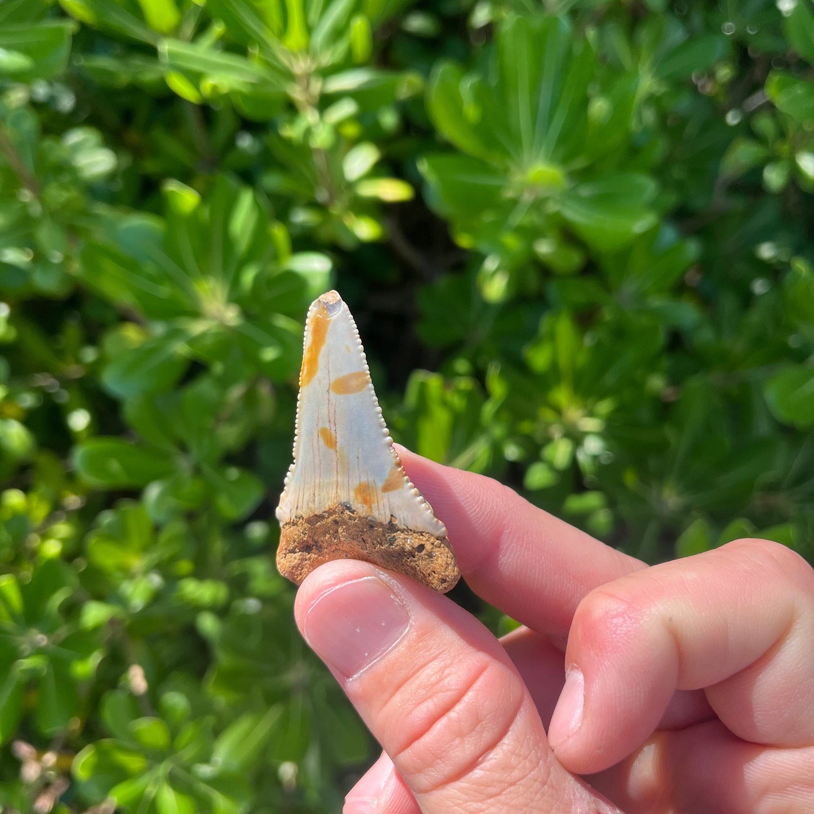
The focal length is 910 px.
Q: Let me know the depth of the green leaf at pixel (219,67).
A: About 33.4 cm.
